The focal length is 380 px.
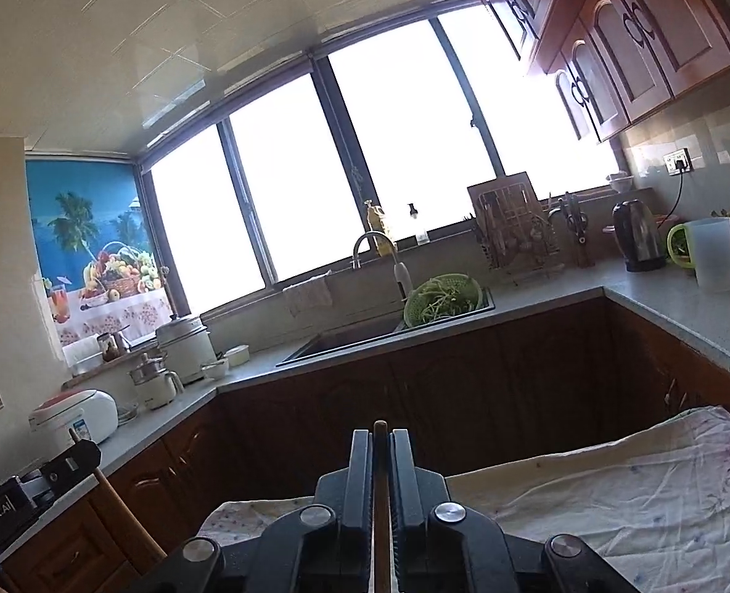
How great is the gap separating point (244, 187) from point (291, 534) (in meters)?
2.183

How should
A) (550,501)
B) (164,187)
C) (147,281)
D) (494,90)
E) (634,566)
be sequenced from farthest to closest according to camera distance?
1. (164,187)
2. (147,281)
3. (494,90)
4. (550,501)
5. (634,566)

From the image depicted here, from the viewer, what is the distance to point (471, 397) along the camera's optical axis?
3.727 feet

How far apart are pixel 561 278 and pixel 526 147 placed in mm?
779

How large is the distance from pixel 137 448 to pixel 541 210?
1649 millimetres

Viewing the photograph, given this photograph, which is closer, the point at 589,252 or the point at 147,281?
the point at 589,252

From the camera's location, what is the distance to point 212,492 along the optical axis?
3.809ft

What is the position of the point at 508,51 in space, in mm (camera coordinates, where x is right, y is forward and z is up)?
(666, 1452, 1201)

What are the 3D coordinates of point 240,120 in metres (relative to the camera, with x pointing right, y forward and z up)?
(-0.732, 1.994, 1.057)

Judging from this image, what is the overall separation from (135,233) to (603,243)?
8.083 feet

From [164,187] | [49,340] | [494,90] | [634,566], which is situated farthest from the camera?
[164,187]

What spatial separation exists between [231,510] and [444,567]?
0.589 m

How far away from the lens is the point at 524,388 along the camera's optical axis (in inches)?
42.64

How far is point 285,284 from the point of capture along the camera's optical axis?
6.589 ft

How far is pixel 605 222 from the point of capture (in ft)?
4.269

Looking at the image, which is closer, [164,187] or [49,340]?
[49,340]

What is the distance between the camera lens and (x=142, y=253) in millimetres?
2030

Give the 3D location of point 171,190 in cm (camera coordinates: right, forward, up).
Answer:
(-123.8, 216.4, 71.6)

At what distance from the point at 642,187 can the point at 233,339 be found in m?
2.241

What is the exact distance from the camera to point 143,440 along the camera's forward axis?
3.238 ft

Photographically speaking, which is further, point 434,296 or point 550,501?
point 434,296

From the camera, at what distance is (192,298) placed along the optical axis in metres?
2.247

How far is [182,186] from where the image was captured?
214.2 centimetres
